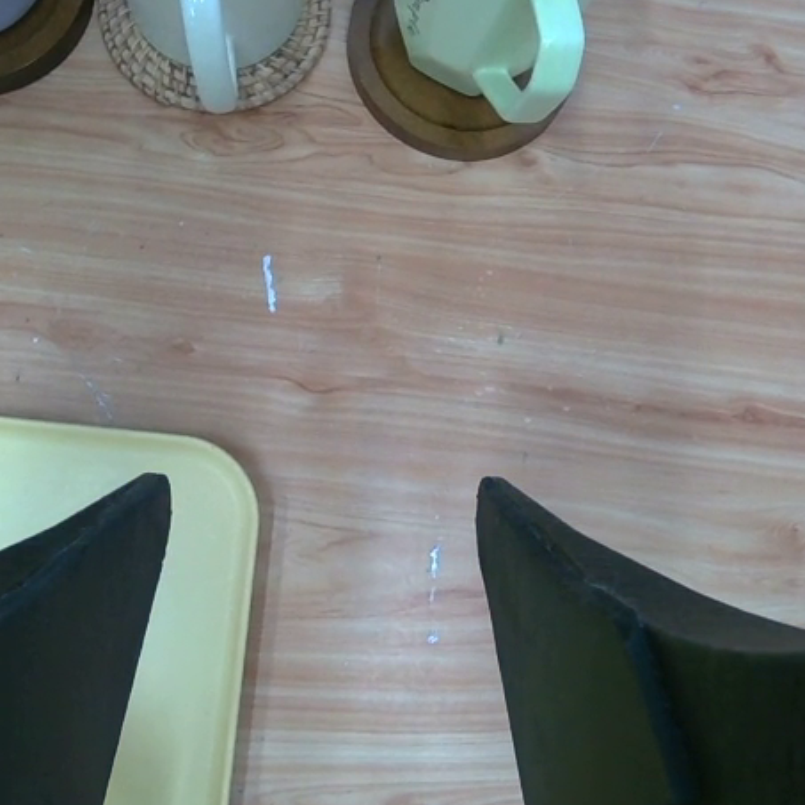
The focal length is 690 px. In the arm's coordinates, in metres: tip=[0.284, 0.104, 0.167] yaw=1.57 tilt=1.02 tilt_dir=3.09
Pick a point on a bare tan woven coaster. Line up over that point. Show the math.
Bare tan woven coaster: at (164, 79)
Going straight down, the gripper lands at: (304, 502)
Error right in the picture ≈ -0.067 m
Error up in the picture ≈ 0.189 m
Picture right, in the arm's axes = (cos(yaw), sin(yaw)) = (cos(1.57), sin(1.57)) = (0.001, 1.000)
Picture up, in the arm's axes = (-sin(yaw), cos(yaw)) = (-1.000, 0.001)
Move = error right × picture right + error up × picture up = -0.067 × (0.001, 1.000) + 0.189 × (-1.000, 0.001) = (-0.189, -0.067) m
Target = tip + move = (0.284, 0.104) + (-0.189, -0.067) = (0.095, 0.037) m
Length of the move = √((-0.189)² + (-0.067)²) = 0.201 m
Lined up to begin with (within 0.02 m)? 0.201 ≥ 0.02, so no
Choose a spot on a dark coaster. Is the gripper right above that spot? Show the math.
Dark coaster: at (452, 125)
Going straight down, the gripper lands at: (304, 502)
Error right in the picture ≈ 0.064 m
Error up in the picture ≈ 0.171 m
Picture right, in the arm's axes = (cos(yaw), sin(yaw)) = (cos(1.57), sin(1.57)) = (0.001, 1.000)
Picture up, in the arm's axes = (-sin(yaw), cos(yaw)) = (-1.000, 0.001)
Move = error right × picture right + error up × picture up = 0.064 × (0.001, 1.000) + 0.171 × (-1.000, 0.001) = (-0.171, 0.064) m
Target = tip + move = (0.284, 0.104) + (-0.171, 0.064) = (0.113, 0.168) m
Length of the move = √((-0.171)² + 0.064²) = 0.183 m
Lined up (within 0.02 m)? 0.183 ≥ 0.02, so no
